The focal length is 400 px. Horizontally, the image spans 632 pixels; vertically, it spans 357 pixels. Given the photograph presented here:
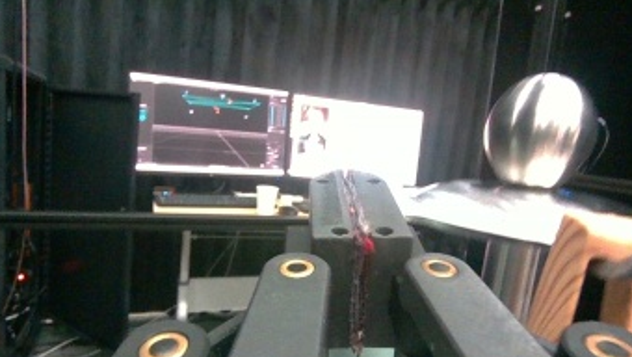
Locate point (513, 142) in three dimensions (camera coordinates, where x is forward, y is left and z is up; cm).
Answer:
(12.7, -6.2, 1.1)

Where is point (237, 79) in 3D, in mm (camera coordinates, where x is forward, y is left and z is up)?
(1905, 374, 469)

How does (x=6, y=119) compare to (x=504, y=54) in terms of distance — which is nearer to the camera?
(x=6, y=119)

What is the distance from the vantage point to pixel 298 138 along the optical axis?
63.75 inches

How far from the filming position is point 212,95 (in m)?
1.47

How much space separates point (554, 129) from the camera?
12.2cm

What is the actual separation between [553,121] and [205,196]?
1396 millimetres

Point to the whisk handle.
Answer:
(629, 268)

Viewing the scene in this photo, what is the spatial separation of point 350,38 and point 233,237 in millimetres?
1173

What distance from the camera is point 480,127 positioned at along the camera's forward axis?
251.7 centimetres

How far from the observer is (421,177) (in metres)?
2.38

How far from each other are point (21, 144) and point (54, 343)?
0.95 metres

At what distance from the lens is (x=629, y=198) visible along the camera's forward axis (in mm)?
1170

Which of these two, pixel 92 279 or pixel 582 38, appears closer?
pixel 582 38

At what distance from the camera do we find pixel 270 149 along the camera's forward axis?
1.58 meters

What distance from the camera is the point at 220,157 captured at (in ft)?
4.94

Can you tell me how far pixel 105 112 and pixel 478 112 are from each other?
205.8 cm

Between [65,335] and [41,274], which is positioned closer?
[41,274]
